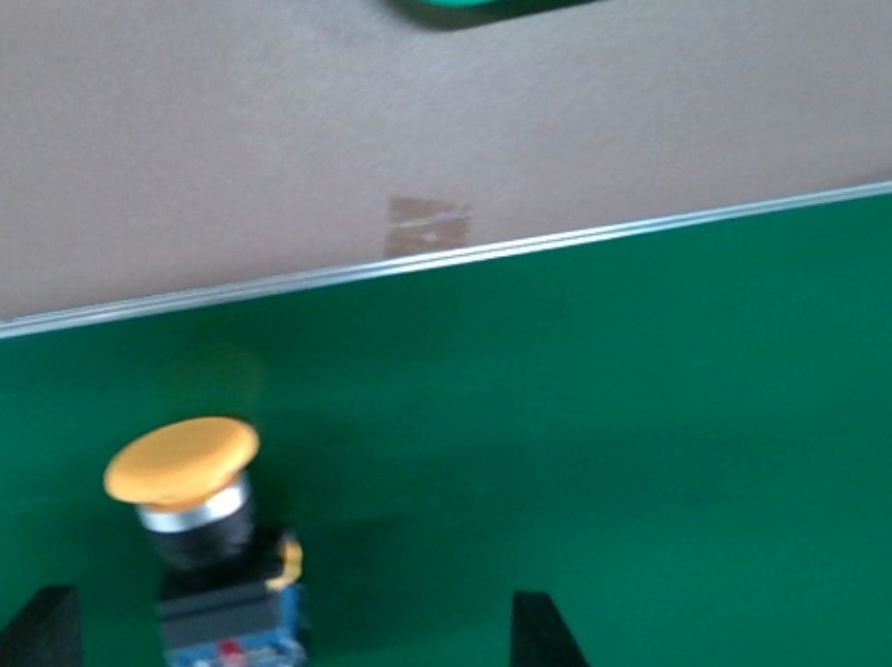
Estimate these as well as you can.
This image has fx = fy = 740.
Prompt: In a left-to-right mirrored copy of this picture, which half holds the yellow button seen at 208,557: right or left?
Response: right

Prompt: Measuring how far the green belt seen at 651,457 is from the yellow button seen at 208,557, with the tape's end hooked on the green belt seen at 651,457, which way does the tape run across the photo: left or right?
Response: left

